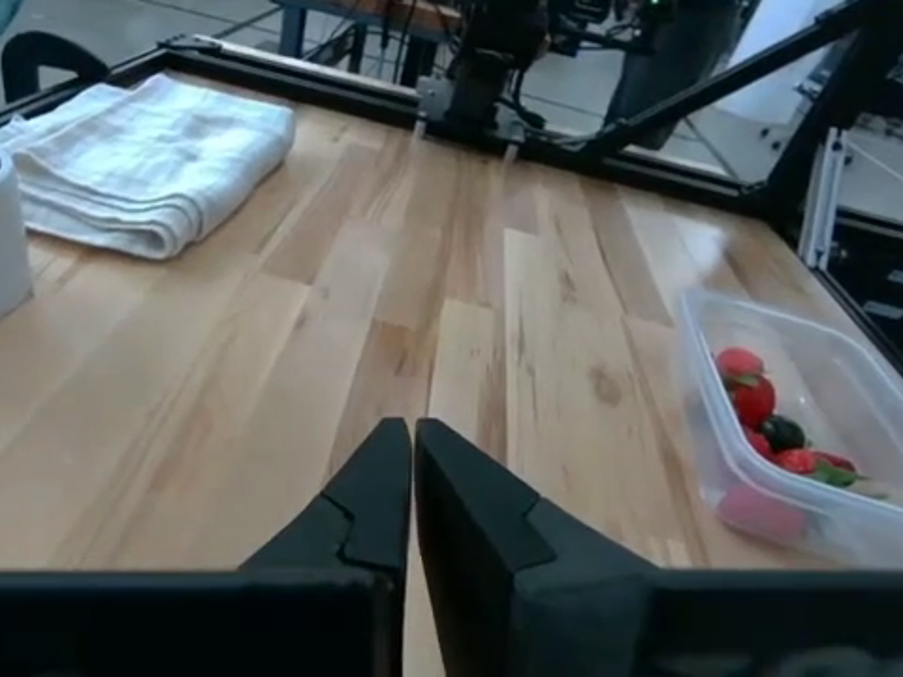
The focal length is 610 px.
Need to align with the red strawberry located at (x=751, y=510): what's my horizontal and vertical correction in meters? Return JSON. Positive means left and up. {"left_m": -0.177, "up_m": -0.121}
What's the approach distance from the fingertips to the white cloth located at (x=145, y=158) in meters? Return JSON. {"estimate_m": 0.382}
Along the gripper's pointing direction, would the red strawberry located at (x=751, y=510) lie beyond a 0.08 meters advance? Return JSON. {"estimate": true}
